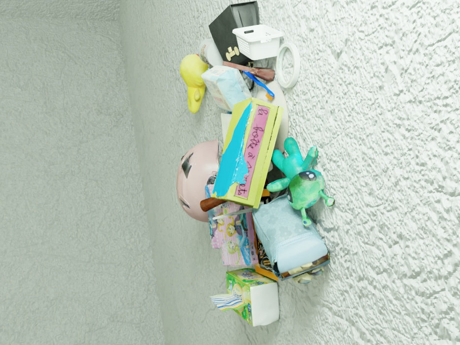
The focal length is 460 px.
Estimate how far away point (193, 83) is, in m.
1.456
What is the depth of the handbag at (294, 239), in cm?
92.5
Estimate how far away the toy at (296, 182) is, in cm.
90.5
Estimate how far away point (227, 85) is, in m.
1.178
